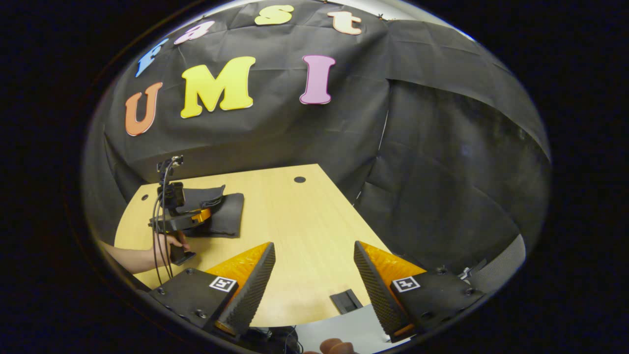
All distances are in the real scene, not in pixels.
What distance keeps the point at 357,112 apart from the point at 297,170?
0.47 metres

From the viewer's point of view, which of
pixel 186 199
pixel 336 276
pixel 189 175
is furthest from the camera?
pixel 189 175

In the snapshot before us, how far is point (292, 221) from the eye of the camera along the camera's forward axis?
505mm

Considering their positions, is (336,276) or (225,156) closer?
(336,276)

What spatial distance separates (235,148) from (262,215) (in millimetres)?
413

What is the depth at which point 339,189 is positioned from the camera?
3.304ft

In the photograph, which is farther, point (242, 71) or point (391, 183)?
point (391, 183)

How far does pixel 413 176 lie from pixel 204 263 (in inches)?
39.03

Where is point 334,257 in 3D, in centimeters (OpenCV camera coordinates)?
(5.3, 24.2, 38.6)

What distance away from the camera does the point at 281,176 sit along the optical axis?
74.7 cm

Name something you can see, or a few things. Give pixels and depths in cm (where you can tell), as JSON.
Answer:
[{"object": "jeans", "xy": [223, 213], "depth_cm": 47.1}, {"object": "small dark block", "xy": [346, 300]}, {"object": "table", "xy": [304, 230], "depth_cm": 47.3}]

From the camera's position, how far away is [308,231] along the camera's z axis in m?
0.47

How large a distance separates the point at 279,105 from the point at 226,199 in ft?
1.68

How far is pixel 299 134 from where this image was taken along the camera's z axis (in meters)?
0.74

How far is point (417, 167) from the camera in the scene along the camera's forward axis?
2.288 ft

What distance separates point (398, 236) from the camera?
2.924 ft

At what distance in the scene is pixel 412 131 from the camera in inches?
25.84

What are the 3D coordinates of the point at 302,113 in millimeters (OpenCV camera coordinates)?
(-59, -361, 686)
